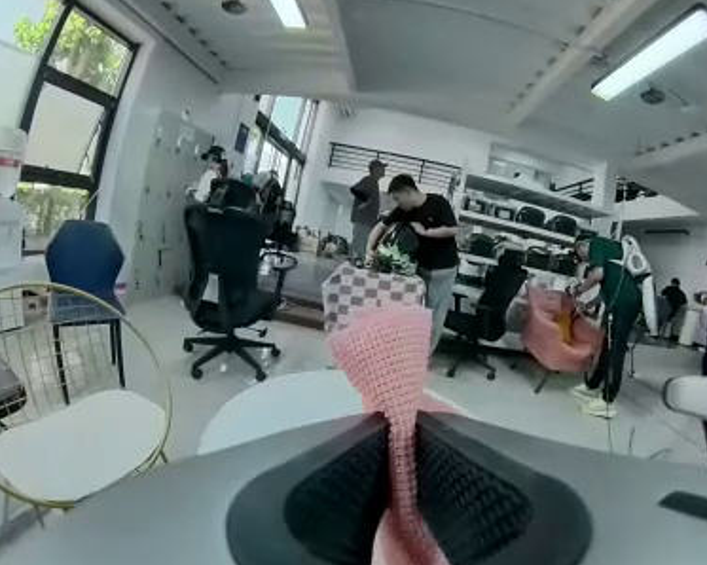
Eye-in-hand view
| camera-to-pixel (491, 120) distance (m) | 2.67 |
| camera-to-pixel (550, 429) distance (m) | 1.47 |
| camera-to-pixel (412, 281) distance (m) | 1.86 |
